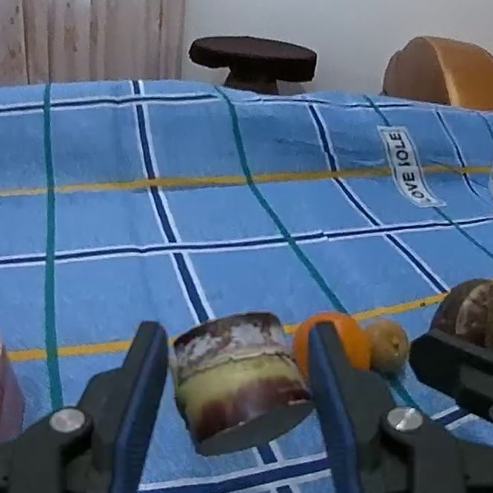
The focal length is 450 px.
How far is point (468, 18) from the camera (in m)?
2.076
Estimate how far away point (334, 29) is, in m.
2.300
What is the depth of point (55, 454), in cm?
6.7
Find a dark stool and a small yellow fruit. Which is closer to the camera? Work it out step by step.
Dark stool: pixel (259, 62), depth ≈ 195.5 cm
Small yellow fruit: pixel (387, 336), depth ≈ 20.1 cm
Depths: 20.1 < 195.5
Answer: small yellow fruit
